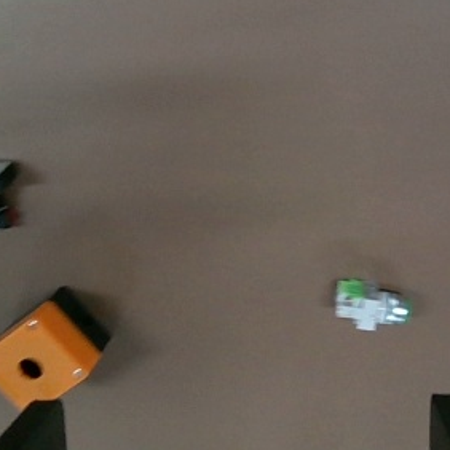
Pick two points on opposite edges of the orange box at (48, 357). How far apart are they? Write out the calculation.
Physical span ~ 7.3 cm
Edges: (19, 323), (73, 386)
Span in pixels = sqrt((73 - 19)**2 + (386 - 323)**2) = 83 px
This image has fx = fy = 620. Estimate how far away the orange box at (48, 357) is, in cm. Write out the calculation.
Distance from the camera = focal length * physical span / span in pixels = 620 * 7.3 / 83 = 54.5 cm
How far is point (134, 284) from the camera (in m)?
0.58
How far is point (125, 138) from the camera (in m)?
0.54
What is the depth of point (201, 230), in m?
0.56
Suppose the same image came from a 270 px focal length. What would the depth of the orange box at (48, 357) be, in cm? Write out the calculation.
Distance from the camera = focal length * physical span / span in pixels = 270 * 7.3 / 83 = 23.7 cm
